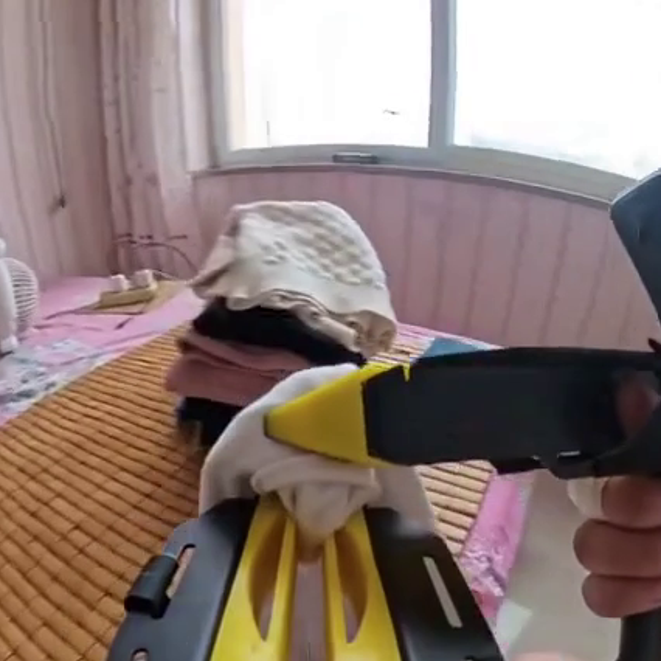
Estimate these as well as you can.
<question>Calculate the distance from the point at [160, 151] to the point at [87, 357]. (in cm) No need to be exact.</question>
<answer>~118 cm</answer>
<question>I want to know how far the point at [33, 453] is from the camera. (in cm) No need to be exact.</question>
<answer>~73 cm</answer>
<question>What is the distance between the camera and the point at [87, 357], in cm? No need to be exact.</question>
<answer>~114 cm</answer>
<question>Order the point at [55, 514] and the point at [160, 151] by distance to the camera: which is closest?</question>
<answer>the point at [55, 514]</answer>
